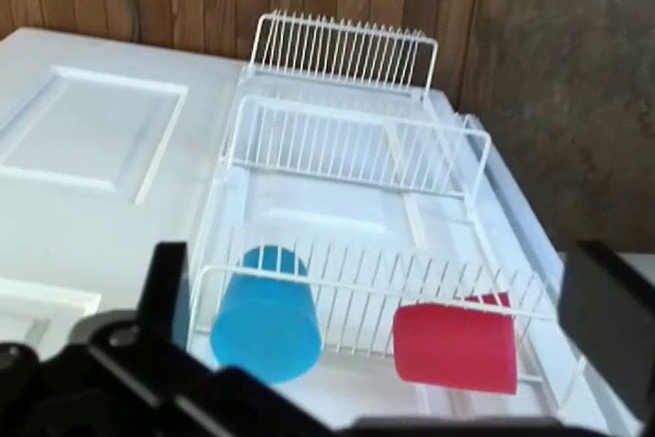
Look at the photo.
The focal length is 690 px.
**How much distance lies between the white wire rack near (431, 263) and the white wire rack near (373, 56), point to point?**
About 22.4 in.

